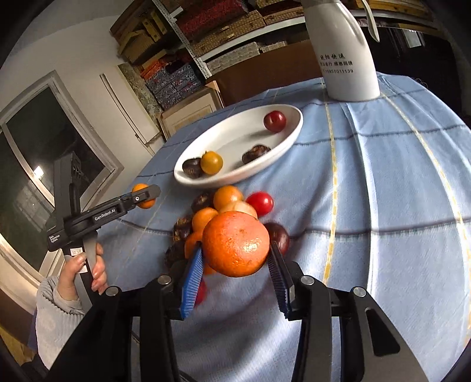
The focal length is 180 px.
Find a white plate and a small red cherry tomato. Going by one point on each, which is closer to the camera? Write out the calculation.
White plate: at (236, 134), depth ≈ 38.7 cm
Small red cherry tomato: at (260, 200), depth ≈ 19.3 cm
Depths: 19.3 < 38.7
Closer: small red cherry tomato
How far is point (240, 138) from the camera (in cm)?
36.9
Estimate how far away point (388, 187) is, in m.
0.143
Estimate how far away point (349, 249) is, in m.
0.131
